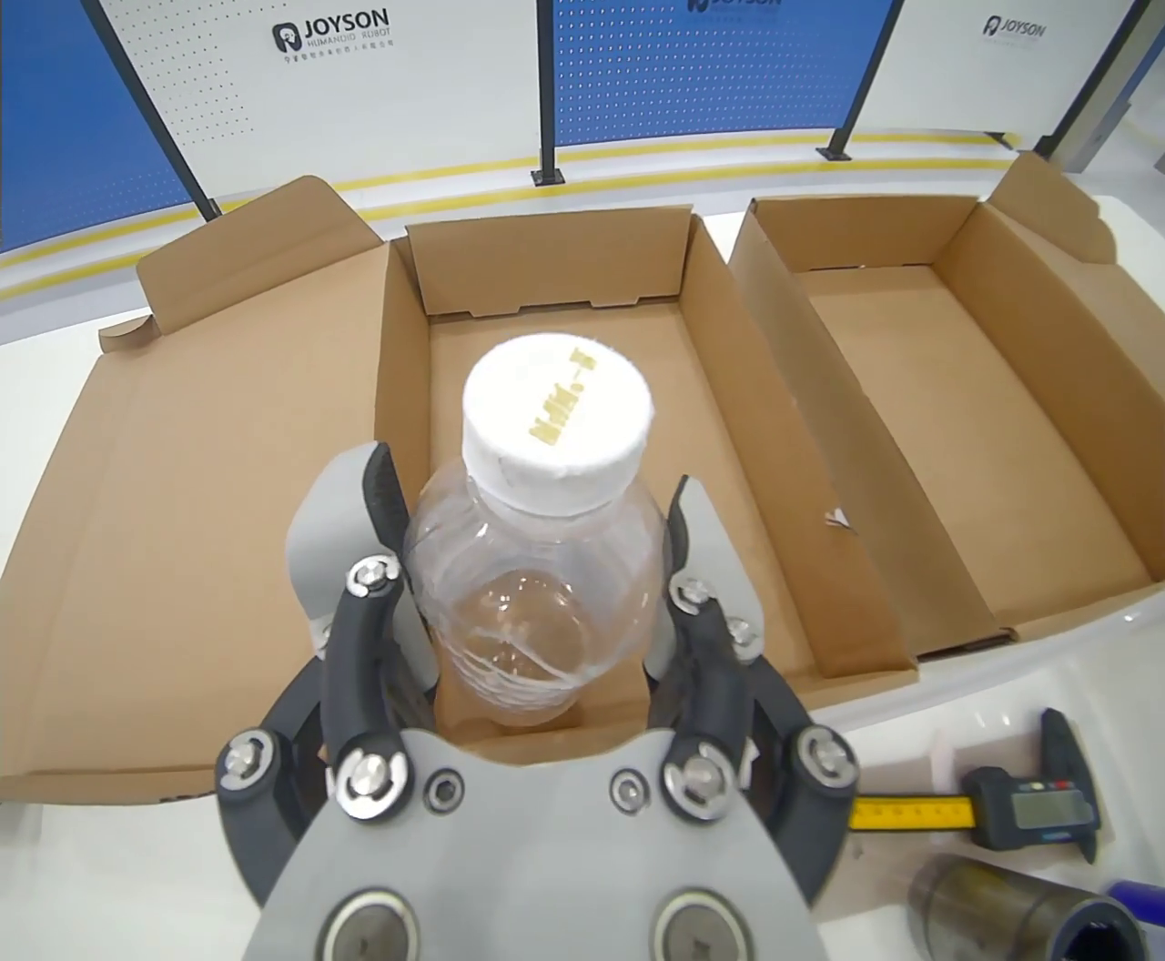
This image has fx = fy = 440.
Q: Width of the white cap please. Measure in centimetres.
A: 3.3 centimeters.
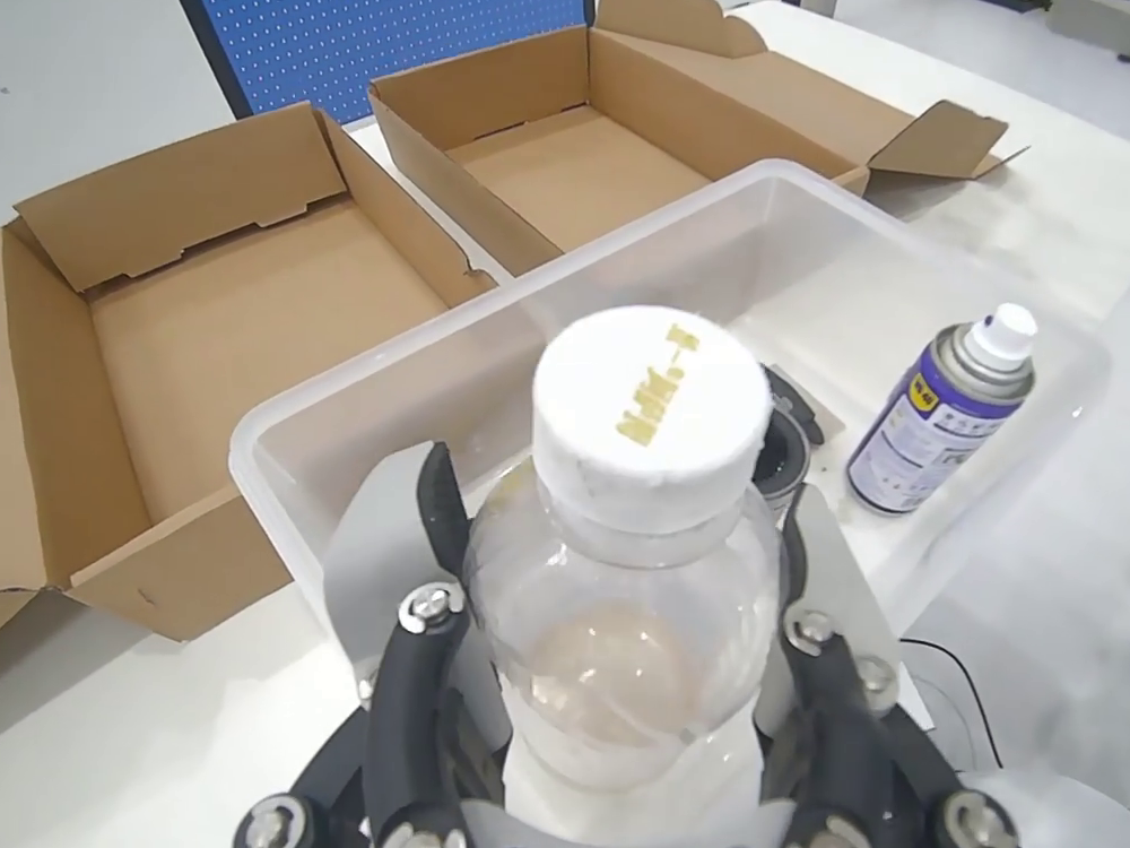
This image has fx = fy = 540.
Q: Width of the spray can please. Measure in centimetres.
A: 4.3 centimeters.
